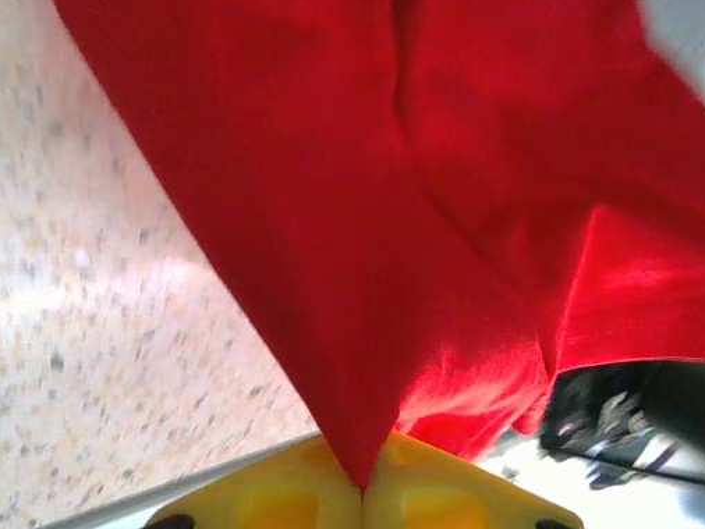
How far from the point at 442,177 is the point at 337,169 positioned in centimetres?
4.6

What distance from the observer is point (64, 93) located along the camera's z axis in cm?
14.7

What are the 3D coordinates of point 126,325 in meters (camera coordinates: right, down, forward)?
(-0.075, 0.020, 0.179)

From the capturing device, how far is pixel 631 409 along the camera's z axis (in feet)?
1.198

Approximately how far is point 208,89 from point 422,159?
8.3 centimetres

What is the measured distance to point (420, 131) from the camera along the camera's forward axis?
0.199 metres

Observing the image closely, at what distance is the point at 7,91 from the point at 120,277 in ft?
0.201

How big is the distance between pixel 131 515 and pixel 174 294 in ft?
0.297

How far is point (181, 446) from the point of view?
0.206 meters

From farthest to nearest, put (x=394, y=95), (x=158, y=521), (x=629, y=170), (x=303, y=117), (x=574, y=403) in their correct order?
(x=574, y=403) → (x=629, y=170) → (x=394, y=95) → (x=303, y=117) → (x=158, y=521)

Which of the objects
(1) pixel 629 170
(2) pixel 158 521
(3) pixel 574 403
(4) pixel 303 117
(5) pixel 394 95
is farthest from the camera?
(3) pixel 574 403

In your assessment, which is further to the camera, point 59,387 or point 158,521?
point 59,387

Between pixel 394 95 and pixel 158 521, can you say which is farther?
pixel 394 95

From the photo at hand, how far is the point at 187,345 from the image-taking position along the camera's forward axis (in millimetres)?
193

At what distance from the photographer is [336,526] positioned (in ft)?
0.203

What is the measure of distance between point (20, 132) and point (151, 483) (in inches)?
5.27

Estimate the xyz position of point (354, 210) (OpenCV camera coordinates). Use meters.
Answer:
(0.001, -0.018, 0.179)

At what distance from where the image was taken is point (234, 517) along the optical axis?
6.5cm

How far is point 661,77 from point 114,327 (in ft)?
0.805

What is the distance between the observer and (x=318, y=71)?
0.572 ft

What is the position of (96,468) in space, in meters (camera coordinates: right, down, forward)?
(-0.090, 0.072, 0.191)

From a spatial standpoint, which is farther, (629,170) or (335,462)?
(629,170)

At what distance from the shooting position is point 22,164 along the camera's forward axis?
0.148 metres
